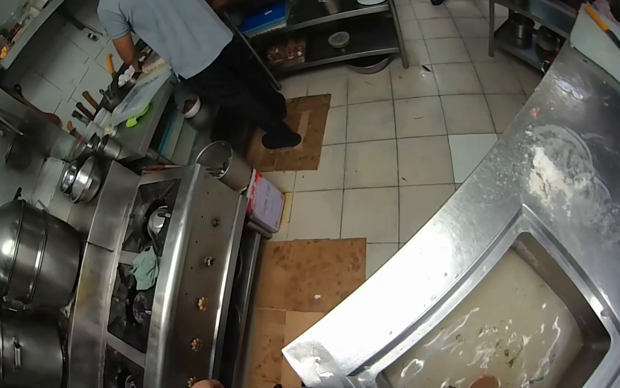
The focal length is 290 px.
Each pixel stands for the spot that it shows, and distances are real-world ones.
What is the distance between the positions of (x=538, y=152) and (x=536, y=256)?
0.719 feet

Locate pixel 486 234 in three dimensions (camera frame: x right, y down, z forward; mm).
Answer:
(329, 70, 455)

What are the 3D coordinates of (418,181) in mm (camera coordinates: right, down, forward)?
(566, -67, 1420)

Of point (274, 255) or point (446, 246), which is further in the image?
point (274, 255)

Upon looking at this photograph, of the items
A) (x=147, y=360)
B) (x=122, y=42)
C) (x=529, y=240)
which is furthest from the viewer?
(x=122, y=42)

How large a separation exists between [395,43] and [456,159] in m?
0.944

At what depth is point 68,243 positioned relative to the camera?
84.5 centimetres

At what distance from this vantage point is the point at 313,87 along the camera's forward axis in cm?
200.7

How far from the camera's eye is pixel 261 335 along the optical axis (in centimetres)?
138.6

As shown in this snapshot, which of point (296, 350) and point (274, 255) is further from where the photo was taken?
point (274, 255)

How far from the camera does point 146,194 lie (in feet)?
3.548

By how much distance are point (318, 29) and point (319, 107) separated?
586 millimetres

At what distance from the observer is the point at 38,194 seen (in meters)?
0.950

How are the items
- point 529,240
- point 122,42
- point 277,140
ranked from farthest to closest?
point 277,140 → point 122,42 → point 529,240

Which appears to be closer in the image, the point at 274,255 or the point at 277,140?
the point at 274,255

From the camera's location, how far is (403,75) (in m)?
1.768

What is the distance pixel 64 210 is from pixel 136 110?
633 mm

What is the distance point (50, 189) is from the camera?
100.5 cm

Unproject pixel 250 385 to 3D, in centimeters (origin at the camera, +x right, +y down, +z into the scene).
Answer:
(-31.2, 104.3, 128.5)

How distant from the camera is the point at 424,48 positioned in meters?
1.792

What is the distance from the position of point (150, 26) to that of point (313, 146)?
3.907 feet

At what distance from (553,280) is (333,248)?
1.095 m

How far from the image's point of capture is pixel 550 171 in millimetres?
440
